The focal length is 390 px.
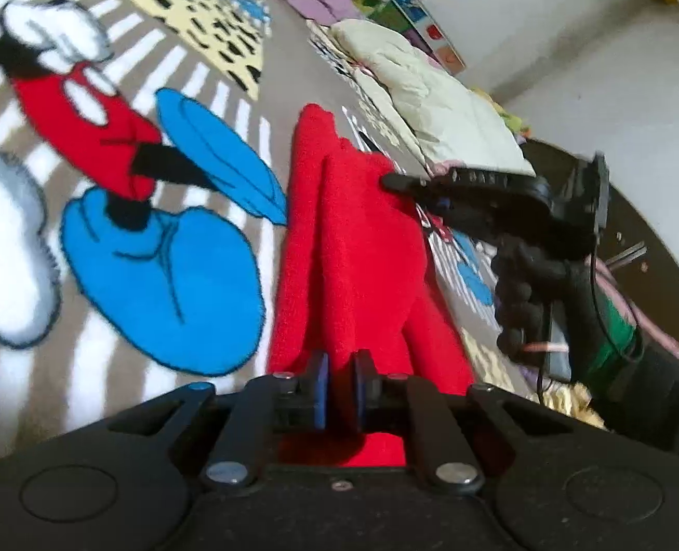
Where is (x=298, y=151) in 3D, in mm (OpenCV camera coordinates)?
(-33, -99, 299)

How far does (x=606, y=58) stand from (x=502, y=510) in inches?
88.60

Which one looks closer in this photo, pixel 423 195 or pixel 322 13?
pixel 423 195

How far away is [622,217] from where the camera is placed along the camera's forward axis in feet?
3.636

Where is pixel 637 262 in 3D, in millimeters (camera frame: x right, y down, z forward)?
(983, -38, 1001)

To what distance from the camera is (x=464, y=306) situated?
490 mm

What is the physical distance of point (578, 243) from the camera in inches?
10.07

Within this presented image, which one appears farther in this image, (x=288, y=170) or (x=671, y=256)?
(x=671, y=256)

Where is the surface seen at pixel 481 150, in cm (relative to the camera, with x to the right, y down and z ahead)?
(37.4, -32.9, 93.9)

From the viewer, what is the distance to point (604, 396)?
0.272 m

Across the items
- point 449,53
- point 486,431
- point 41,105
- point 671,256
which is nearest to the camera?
point 486,431

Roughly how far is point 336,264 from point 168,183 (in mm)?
93

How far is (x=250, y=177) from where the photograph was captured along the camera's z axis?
226 millimetres

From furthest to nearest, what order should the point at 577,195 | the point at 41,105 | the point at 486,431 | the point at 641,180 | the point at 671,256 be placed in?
the point at 641,180 → the point at 671,256 → the point at 577,195 → the point at 41,105 → the point at 486,431

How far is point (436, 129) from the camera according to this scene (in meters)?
0.896

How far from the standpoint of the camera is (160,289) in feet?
0.429

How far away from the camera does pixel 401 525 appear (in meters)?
0.048

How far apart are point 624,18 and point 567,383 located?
2.417 meters

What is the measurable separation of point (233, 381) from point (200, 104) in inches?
7.11

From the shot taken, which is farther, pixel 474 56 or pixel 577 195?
pixel 474 56

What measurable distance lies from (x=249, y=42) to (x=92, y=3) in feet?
0.786

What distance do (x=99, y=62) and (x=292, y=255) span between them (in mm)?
156

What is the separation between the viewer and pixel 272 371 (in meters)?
0.155
